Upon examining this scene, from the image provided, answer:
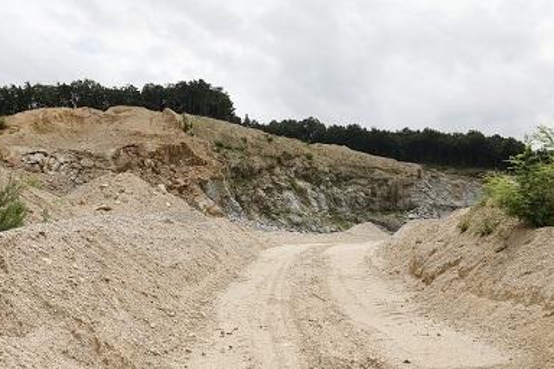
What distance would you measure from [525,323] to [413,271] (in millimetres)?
6905

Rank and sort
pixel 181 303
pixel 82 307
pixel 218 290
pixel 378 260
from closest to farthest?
pixel 82 307 → pixel 181 303 → pixel 218 290 → pixel 378 260

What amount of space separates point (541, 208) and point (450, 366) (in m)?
4.95

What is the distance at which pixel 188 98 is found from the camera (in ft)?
242

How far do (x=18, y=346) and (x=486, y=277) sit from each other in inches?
291

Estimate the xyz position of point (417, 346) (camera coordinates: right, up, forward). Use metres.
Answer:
(1.70, -1.96, 7.83)

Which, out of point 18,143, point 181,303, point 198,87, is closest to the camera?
point 181,303

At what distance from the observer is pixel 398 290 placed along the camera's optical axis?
1294 centimetres

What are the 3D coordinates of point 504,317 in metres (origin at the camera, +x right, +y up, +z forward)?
(2.95, -1.73, 8.43)

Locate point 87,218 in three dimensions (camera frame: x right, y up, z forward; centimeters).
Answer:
(-412, -73, 1407)

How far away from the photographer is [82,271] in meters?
8.58

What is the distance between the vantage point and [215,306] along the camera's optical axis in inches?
420

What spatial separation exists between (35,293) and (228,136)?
44.5 meters

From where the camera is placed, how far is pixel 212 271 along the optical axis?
558 inches

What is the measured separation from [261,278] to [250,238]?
482 inches

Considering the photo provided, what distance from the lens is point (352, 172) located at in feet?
192

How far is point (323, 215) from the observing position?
52.0 m

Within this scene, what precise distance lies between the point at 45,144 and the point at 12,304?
28843mm

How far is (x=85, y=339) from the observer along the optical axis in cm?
649

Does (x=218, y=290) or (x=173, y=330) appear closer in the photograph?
(x=173, y=330)

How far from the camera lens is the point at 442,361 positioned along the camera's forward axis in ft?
23.4

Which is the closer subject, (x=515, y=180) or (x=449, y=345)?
(x=449, y=345)

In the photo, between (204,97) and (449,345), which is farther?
(204,97)
